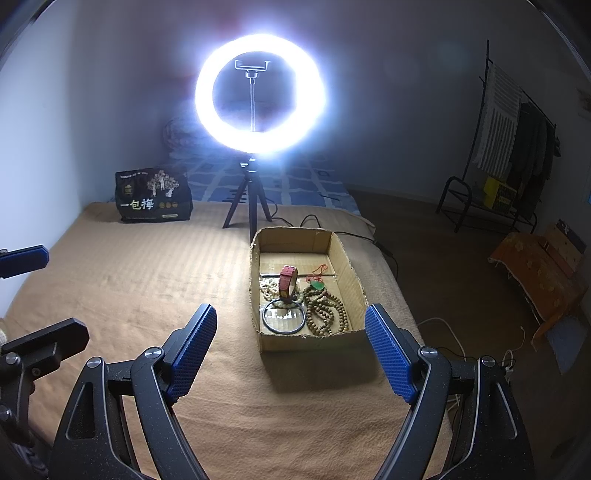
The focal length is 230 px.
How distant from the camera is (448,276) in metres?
1.03

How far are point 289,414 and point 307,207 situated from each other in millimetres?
593

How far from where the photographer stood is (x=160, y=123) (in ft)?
3.29

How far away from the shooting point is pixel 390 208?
64.45 inches

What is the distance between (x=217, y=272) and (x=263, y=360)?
214 mm

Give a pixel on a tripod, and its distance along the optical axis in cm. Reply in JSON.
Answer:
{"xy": [252, 202], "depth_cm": 51.0}

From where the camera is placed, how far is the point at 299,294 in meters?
0.41

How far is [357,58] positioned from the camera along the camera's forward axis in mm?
1197

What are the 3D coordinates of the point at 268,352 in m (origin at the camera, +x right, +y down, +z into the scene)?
(-0.034, 0.162, 0.318)

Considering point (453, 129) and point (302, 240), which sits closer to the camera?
point (302, 240)

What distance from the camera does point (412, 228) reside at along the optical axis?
4.685ft

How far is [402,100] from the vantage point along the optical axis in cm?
136.5

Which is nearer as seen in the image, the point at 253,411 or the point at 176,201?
the point at 253,411

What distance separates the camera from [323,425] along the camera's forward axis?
228 mm

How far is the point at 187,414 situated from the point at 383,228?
1415 millimetres

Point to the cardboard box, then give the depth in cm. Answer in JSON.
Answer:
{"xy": [354, 280], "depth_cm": 38.7}

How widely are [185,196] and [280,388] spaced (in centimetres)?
52.0

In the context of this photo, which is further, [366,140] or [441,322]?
[366,140]

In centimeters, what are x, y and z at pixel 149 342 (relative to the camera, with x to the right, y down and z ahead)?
(-22.8, 15.7, 29.1)
